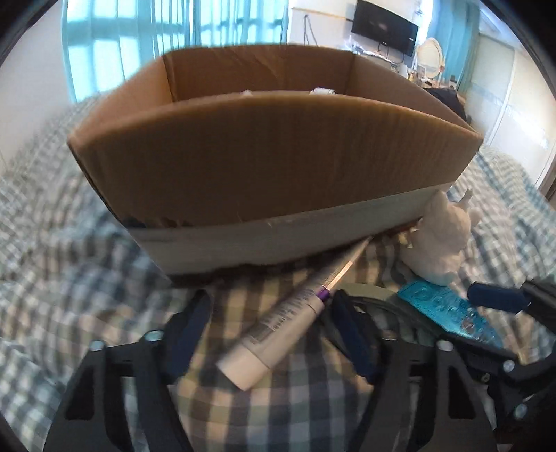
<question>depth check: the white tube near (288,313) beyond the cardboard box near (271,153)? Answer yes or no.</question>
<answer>yes</answer>
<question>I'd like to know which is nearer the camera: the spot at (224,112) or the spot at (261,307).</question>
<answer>the spot at (224,112)</answer>
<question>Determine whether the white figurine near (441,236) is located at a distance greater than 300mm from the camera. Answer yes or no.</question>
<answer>no</answer>
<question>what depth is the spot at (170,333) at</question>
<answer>74mm</answer>
